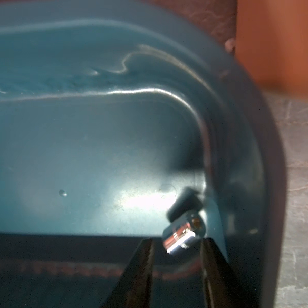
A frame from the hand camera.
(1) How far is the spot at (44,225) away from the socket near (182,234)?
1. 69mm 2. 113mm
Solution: 2
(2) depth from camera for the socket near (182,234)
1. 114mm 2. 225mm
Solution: 1
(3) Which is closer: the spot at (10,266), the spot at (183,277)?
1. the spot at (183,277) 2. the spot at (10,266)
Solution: 1
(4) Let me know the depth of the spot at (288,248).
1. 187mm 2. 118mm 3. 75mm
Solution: 2
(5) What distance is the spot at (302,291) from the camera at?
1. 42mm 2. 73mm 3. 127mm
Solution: 3
